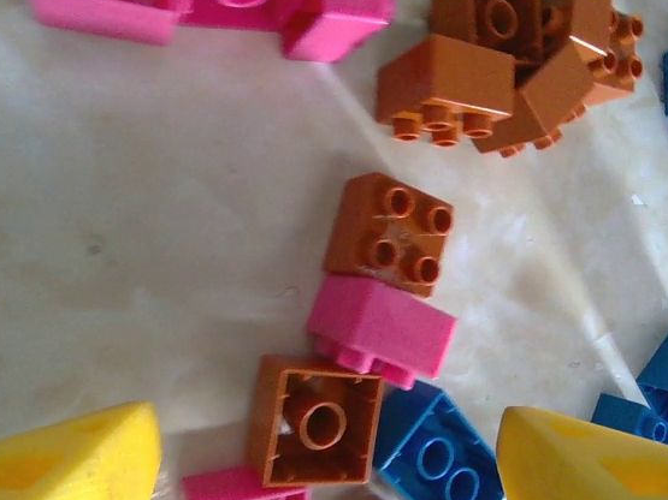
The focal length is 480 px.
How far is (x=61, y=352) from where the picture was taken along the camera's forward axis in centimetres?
12.2

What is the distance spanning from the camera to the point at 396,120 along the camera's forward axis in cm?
15.8

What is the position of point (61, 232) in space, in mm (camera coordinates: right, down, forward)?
(-71, -5, 122)

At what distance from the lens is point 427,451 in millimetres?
153

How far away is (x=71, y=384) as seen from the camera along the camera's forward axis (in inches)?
4.84

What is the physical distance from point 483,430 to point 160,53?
0.174 m

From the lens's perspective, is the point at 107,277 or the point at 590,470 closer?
the point at 590,470

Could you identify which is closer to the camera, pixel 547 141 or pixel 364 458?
pixel 364 458

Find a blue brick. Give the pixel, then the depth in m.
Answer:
(437, 450), 0.151 m

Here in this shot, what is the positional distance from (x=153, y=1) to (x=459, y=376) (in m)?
0.156

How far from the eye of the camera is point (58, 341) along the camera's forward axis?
0.122m

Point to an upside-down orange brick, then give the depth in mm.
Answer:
[314, 417], 138 mm

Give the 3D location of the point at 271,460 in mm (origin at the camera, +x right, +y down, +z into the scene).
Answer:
(-16, 56, 123)

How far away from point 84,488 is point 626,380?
0.235 meters

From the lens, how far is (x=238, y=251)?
143 mm

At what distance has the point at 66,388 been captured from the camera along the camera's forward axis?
12.3 cm

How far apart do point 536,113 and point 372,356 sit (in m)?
0.095

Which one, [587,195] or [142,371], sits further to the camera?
[587,195]

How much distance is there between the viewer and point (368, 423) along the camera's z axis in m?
0.135
